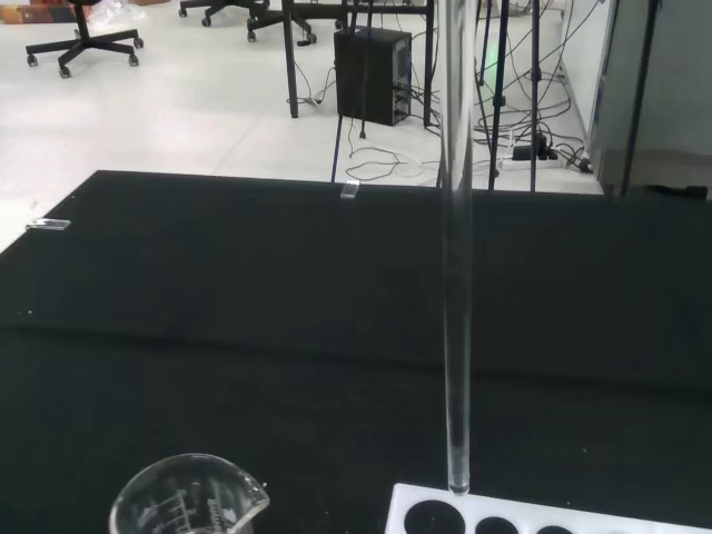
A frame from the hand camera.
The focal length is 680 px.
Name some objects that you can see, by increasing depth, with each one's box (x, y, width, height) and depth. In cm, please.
glass beaker: [109, 454, 160, 80], 37.7 cm
black computer tower: [335, 27, 77, 99], 284.1 cm
black office chair: [26, 0, 118, 79], 372.4 cm

